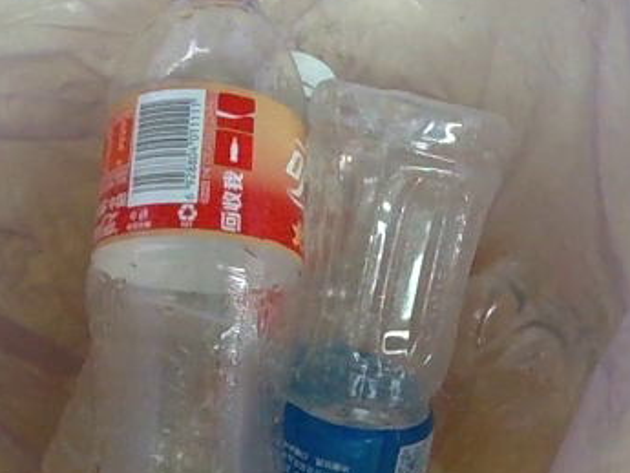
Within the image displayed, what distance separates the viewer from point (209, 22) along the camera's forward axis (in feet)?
0.753

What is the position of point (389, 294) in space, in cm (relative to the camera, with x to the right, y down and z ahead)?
(2.1, 1.7, 20.2)

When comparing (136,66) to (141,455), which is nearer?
(141,455)

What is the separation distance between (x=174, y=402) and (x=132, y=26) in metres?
0.136

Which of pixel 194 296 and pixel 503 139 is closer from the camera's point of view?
pixel 194 296

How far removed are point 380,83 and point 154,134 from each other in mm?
121

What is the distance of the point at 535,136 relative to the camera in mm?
263

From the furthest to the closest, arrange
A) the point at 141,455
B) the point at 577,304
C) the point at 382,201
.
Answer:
the point at 577,304, the point at 382,201, the point at 141,455

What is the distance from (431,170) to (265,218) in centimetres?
5.5

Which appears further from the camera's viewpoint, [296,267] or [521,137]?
[521,137]

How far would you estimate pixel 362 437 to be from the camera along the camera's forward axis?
20.6 cm

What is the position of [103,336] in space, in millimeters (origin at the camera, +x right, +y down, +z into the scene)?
(-57, 27, 196)

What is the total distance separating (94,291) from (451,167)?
0.363 ft

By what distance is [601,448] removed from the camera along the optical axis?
17.9 centimetres

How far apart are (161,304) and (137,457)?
39 mm

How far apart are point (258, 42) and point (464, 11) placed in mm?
79

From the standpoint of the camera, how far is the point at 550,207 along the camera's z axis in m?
0.260

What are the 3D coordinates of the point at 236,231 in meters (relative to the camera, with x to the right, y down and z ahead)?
(-0.021, -0.001, 0.192)

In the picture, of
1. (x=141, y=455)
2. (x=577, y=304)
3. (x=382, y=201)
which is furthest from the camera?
(x=577, y=304)

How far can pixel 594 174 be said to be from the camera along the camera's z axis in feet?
0.778

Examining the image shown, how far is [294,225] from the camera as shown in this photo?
0.208 meters

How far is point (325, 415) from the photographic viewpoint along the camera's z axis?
0.680ft

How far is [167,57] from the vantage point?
22.1 cm
